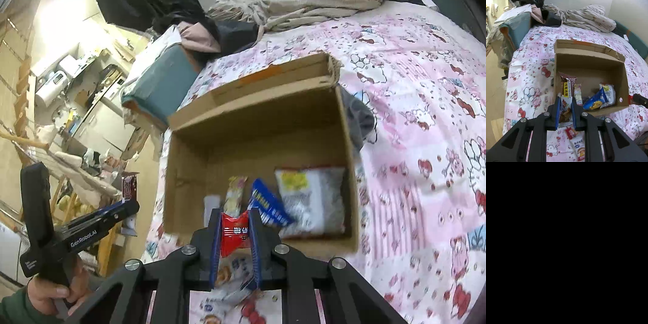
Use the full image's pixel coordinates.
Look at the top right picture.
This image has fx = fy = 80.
farther-by the pink cartoon-print sheet at <530, 74> vs the blue bag at <595, 99>: 0.092 metres.
distance camera to the open cardboard box at <589, 63>: 0.278 metres.
the surface at <580, 41> to the brown chocolate snack bar at <566, 91> straight line: 0.342 metres.
farther from camera (the brown chocolate snack bar at <566, 91> vs the surface at <623, 78>): The surface at <623, 78>.
depth of the pale narrow packet at <577, 92>: 0.282 metres.
